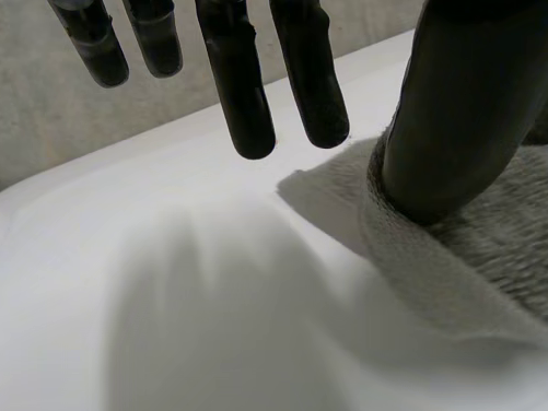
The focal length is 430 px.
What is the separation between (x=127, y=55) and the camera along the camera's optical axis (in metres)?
0.546

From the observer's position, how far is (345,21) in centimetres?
60.9

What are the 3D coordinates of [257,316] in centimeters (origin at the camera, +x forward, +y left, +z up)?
(19.7, 0.7, -5.1)

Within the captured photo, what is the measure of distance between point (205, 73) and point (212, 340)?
0.458 m

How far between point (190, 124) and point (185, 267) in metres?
0.337

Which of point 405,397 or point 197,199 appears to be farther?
point 197,199

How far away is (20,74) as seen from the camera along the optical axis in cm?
52.1

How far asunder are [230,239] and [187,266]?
2.9 centimetres

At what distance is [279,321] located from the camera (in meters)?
0.191

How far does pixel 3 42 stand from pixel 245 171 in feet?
1.243

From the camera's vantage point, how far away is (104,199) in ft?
1.160

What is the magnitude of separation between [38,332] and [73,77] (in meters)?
0.398

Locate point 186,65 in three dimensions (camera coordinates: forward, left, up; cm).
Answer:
(56.9, 11.6, 18.7)

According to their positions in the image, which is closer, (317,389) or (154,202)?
(317,389)

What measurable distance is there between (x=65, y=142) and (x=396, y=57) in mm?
436

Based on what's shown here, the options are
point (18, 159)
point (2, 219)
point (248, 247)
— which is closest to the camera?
point (248, 247)

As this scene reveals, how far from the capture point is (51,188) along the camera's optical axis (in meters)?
0.484

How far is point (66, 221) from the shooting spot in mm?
340

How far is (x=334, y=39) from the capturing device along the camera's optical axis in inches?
24.20

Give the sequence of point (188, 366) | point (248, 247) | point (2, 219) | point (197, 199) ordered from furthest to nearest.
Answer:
point (2, 219)
point (197, 199)
point (248, 247)
point (188, 366)

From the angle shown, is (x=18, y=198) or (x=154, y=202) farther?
(x=18, y=198)

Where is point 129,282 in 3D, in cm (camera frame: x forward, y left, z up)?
(24.9, 8.2, -4.4)

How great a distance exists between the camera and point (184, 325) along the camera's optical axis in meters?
0.207
